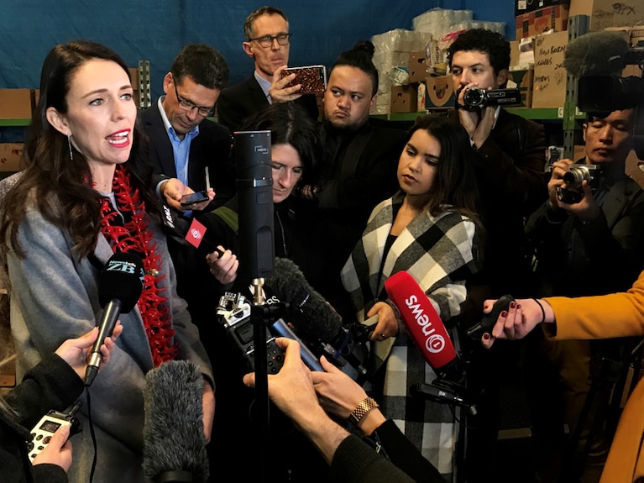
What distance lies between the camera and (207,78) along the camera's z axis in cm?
226

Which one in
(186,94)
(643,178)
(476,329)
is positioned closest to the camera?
(476,329)

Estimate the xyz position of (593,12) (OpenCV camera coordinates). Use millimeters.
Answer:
(1010, -854, 2341)

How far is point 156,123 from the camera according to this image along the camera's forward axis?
2.34m

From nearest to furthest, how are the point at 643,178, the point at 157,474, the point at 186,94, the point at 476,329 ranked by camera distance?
the point at 157,474 < the point at 476,329 < the point at 643,178 < the point at 186,94

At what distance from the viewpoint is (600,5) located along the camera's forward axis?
7.68 ft

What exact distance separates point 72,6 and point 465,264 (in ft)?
10.7

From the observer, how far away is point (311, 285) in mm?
1825

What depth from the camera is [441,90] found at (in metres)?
2.99

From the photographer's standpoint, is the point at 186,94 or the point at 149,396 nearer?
the point at 149,396

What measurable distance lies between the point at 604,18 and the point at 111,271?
211 centimetres

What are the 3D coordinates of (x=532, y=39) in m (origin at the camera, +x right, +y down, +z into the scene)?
(0.92, -0.89, 2.75)

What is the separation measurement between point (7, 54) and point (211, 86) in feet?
7.54

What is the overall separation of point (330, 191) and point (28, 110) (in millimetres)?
2472

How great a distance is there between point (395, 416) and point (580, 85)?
3.27ft

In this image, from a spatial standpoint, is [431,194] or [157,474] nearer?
[157,474]

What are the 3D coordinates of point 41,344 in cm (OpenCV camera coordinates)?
(-51, 19, 113)

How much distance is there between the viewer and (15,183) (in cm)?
123

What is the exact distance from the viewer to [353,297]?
6.15 ft

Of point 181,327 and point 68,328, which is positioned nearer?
point 68,328

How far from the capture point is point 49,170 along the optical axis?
3.89 feet

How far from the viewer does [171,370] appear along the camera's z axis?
3.23ft

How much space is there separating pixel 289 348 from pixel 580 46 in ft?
4.00
